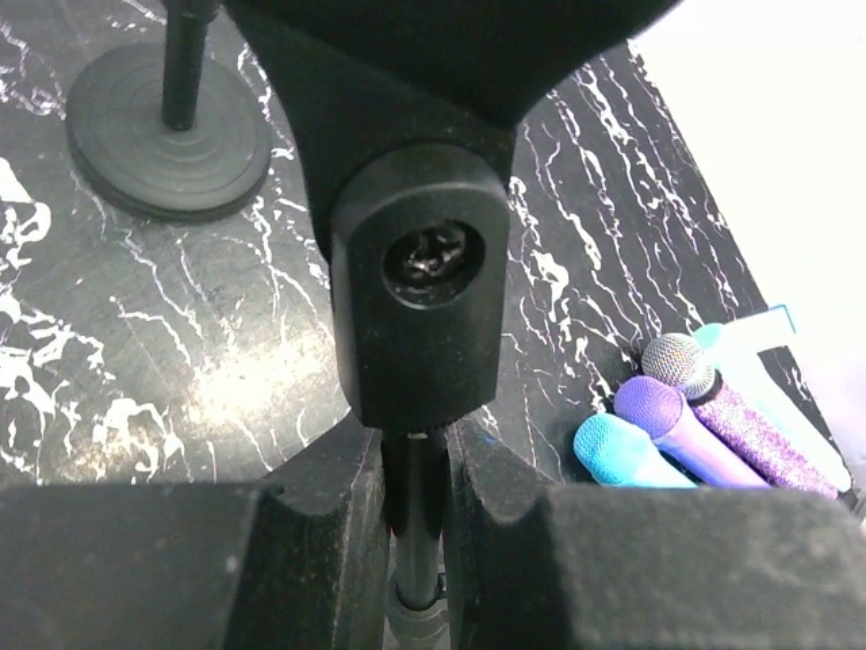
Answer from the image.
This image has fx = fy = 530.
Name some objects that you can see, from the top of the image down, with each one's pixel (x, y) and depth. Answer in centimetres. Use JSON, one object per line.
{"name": "purple glitter microphone", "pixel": [677, 360], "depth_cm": 42.0}
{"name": "light turquoise microphone", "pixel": [738, 366], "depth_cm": 45.6}
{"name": "purple microphone", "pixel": [650, 404], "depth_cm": 39.5}
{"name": "blue microphone", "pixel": [614, 451], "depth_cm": 36.5}

